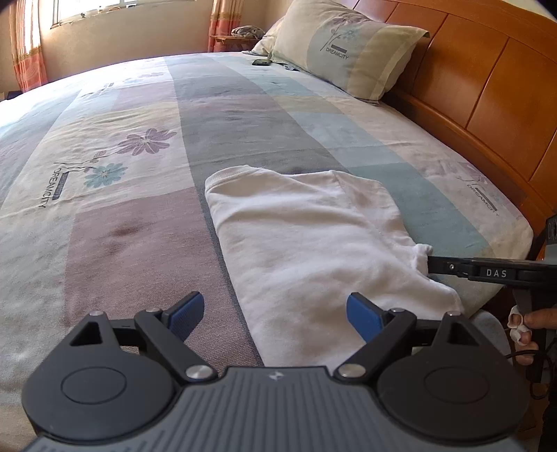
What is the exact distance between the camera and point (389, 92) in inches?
31.44

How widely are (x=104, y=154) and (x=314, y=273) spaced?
39.8cm

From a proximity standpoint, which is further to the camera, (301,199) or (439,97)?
(439,97)

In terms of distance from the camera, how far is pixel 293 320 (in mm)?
193

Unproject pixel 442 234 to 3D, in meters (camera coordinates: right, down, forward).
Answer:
(0.251, -0.002, 0.334)

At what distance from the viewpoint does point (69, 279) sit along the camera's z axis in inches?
8.06

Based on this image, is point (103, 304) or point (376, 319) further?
point (103, 304)

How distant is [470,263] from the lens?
22.4 centimetres

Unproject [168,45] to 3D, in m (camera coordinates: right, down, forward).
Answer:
(-0.963, -1.708, 1.711)

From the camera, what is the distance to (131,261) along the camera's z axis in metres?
0.235

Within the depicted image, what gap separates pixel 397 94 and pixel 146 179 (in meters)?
0.873

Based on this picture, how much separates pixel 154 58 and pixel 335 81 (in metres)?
1.046

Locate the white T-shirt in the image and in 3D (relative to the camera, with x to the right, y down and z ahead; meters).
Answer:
(313,243), at (0.036, 0.008, 0.249)

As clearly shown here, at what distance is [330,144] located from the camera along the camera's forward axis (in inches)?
18.37

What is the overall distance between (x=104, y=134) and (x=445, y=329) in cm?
57.8

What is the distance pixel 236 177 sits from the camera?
0.964ft

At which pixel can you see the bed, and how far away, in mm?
[122, 226], 264 mm

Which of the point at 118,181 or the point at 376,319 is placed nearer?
the point at 376,319

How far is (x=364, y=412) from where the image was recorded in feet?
0.148
